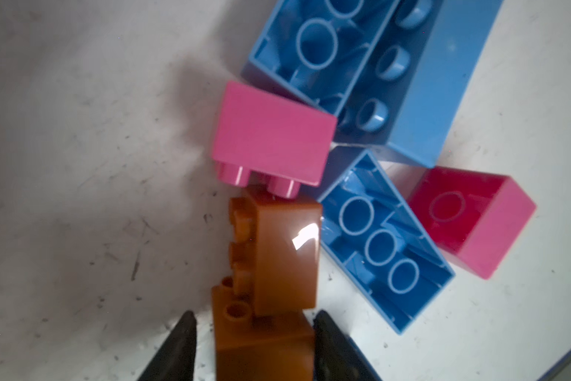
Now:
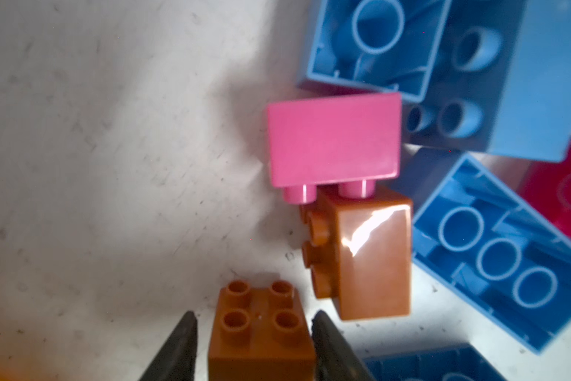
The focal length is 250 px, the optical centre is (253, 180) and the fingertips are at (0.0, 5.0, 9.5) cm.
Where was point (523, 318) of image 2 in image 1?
[392, 303]
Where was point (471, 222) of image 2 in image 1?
[364, 210]
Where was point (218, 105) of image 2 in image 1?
[173, 79]
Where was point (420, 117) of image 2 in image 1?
[343, 117]
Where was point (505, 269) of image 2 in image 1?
[385, 258]
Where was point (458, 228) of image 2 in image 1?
[354, 216]
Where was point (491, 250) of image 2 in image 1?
[376, 240]
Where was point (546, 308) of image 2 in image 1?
[409, 294]
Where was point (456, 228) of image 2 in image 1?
[353, 216]
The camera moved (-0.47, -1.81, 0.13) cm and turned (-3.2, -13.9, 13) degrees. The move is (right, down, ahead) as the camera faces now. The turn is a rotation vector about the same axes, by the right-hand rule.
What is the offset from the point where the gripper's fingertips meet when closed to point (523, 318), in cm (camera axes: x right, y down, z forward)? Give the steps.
In image 1: (392, 303)
Lens distortion: small
With the camera's turn undone = (392, 303) rotated by (3.2, 13.9, -13) degrees = (510, 262)
Disparity in y = 262 - 318 = -56 px
Pixels from centre = 262 - 180 = 82 px
Depth = (focal length * move down - pixels from centre * move ahead) / disparity = (250 * (-1.81) - 82 * 0.13) / (-56) = (-452.5 - 10.66) / (-56) = -463.16 / (-56) = 8.3 cm
Right of the camera: about 9.0 cm
Down from the camera: about 4.3 cm
Offset = (right, down, depth) - fingertips = (9.0, 4.3, 8.3) - (0.0, 5.0, 9.5) = (9.0, -0.7, -1.2) cm
Would closing now pinch that exact spot? no
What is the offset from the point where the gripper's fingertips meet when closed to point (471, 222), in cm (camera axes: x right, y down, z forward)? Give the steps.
In image 1: (364, 210)
Lens distortion: small
With the camera's turn undone = (364, 210) rotated by (3.2, 13.9, -13) degrees = (449, 162)
Disparity in y = 162 - 222 = -60 px
Pixels from centre = 162 - 180 = -18 px
Depth = (focal length * move down - pixels from centre * move ahead) / disparity = (250 * (-1.81) - (-18) * 0.13) / (-60) = (-452.5 - (-2.34)) / (-60) = -450.16 / (-60) = 7.5 cm
Right of the camera = (x - centre x) * depth / focal length = (471 - 253) * 7.5 / 250 = 6.5 cm
Down from the camera = (y - centre y) * depth / focal length = (222 - 180) * 7.5 / 250 = 1.3 cm
Offset = (right, down, depth) - fingertips = (6.5, 1.3, 7.5) - (0.0, 5.0, 9.5) = (6.5, -3.7, -2.0) cm
Would closing now pinch that exact spot? no
